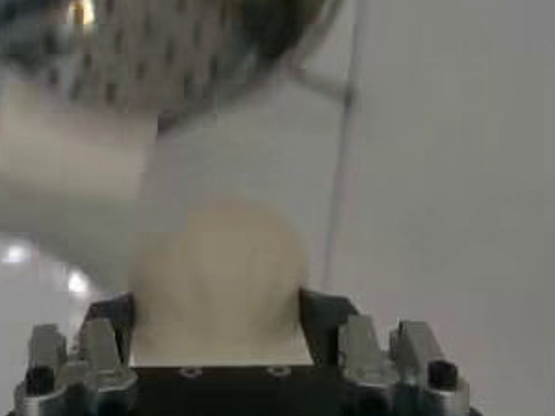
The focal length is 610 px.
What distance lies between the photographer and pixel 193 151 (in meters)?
0.550

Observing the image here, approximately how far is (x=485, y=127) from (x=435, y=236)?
97mm

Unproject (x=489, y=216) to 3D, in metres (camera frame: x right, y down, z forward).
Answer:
(0.160, 0.005, 0.496)

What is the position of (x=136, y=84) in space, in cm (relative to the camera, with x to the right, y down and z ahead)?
(-8.9, -7.7, 37.2)

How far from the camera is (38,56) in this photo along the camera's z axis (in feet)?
1.100

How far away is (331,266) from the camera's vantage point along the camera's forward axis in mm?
624

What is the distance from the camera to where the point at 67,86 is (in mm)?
346

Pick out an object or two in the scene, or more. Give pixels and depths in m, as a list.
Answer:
- small round off-white bun (218,275): 0.224 m

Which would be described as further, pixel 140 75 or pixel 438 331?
pixel 438 331

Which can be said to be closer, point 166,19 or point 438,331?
point 166,19

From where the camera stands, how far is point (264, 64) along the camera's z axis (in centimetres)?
38.2

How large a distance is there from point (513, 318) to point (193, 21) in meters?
0.305

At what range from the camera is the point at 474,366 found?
478mm

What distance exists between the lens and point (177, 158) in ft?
1.776

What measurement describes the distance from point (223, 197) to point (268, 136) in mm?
78

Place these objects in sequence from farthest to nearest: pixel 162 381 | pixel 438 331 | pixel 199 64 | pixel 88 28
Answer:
pixel 438 331 > pixel 199 64 > pixel 88 28 > pixel 162 381

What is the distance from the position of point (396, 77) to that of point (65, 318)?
0.383m

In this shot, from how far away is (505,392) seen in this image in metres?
0.456
